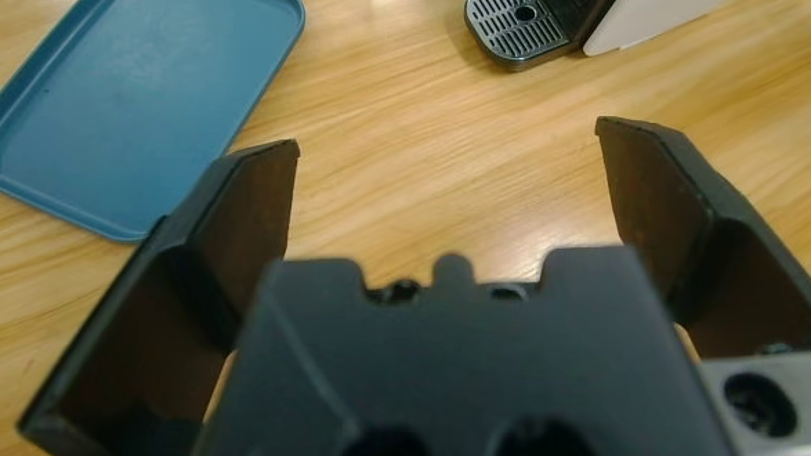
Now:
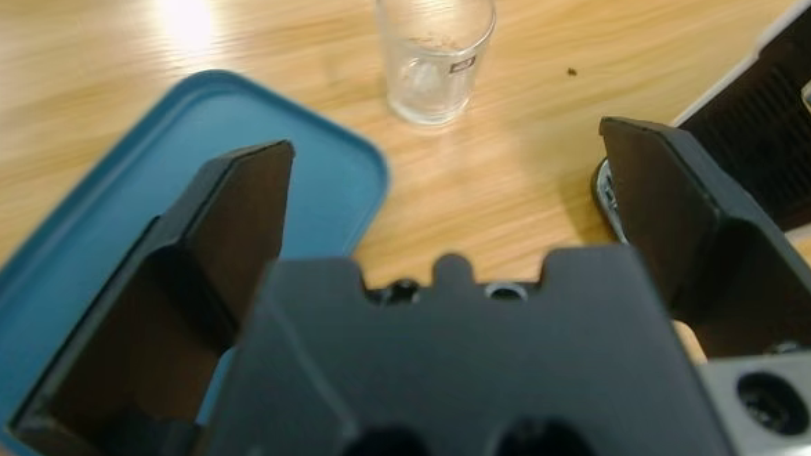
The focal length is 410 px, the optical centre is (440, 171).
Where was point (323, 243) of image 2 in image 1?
[257, 65]
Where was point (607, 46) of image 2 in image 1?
out of view
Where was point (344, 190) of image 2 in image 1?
[270, 28]
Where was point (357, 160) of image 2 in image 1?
[278, 7]
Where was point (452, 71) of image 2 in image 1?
out of view
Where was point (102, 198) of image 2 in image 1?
[72, 43]
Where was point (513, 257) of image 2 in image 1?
[408, 70]
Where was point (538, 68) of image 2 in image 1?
out of view
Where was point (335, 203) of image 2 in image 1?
[263, 38]
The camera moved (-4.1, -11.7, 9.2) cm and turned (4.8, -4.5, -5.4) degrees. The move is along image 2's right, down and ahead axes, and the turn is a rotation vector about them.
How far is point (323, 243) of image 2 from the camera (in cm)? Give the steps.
In image 1: (257, 65)
Lens distortion: small
Without the rotation = (257, 65) rotated by (-4.8, 4.5, 5.4) degrees = (306, 89)
Parallax in y = 89 - 243 = -154 px
Pixels from centre = 89 - 171 = -82 px
Depth = (focal length * move down - pixels from centre * move ahead) / parallax = (410 * (-11.7) - (-82) * 9.2) / (-154) = (-4797 - (-754.4)) / (-154) = -4042.6 / (-154) = 26.3 cm
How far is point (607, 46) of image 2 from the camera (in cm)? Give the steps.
In image 1: out of view, so can't triangulate
Depth by eye ~ 35.8 cm
